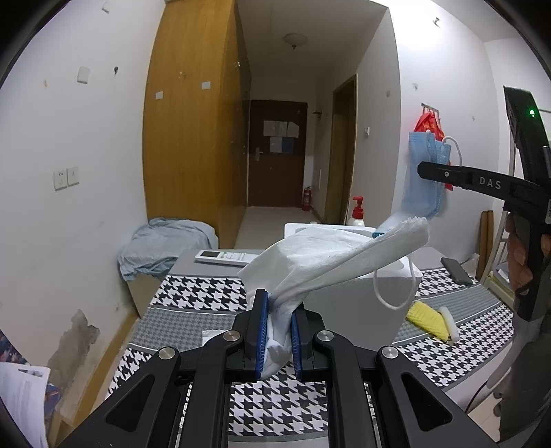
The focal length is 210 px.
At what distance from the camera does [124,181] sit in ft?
3.512

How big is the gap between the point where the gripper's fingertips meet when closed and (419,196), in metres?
0.186

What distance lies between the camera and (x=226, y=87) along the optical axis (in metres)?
1.296

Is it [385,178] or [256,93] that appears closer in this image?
[385,178]

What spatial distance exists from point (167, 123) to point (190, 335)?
4.700ft

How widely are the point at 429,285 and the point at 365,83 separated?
1.995m

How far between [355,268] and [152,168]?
1611 mm

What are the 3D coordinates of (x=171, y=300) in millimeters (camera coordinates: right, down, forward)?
(-222, 127, 394)

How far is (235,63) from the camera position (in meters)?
1.437

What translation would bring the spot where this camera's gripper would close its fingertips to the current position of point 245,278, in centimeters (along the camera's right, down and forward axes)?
(-2.1, -0.9, 1.1)

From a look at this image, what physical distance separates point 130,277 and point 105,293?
0.194 meters

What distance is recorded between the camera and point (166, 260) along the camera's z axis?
1.036 metres

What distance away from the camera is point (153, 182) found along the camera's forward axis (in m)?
1.331

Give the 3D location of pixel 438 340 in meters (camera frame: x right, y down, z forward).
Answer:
(0.311, 0.193, 0.287)

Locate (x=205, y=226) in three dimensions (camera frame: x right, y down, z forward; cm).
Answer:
(-49.7, -9.2, 141.7)

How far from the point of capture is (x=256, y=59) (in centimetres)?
233.3

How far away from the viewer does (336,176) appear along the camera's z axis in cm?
276.9

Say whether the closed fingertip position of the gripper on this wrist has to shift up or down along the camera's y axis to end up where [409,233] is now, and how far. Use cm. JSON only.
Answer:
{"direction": "up", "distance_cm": 3.8}

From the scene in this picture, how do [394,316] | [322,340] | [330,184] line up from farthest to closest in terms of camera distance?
[330,184] > [394,316] > [322,340]

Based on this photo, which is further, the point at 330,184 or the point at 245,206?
the point at 245,206

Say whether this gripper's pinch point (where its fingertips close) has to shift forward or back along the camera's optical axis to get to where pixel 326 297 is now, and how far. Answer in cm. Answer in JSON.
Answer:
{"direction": "forward", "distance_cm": 9.2}

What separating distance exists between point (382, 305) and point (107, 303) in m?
1.331

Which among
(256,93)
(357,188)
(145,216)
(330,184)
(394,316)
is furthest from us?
(256,93)

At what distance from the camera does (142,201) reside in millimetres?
1329

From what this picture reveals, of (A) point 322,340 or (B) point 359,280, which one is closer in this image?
(A) point 322,340

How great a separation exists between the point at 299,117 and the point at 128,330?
3.932 metres

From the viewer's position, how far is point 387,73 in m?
1.134
